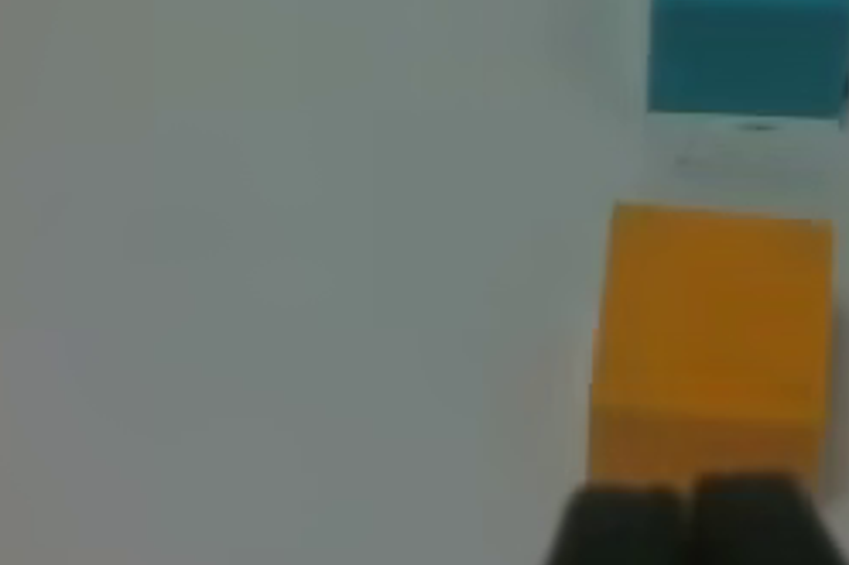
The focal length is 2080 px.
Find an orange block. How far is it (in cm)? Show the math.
Position in the image: (717, 313)
Opposite edges: (600, 342), (828, 362)
Apparent size = sqrt((828 - 600)**2 + (362 - 342)**2) = 229 px
Physical size ~ 3.9 cm
Depth = focal length * physical size / apparent size = 2080 * 3.9 / 229 = 35.4 cm
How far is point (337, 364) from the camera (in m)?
0.394
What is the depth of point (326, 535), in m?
0.373
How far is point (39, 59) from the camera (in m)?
0.434
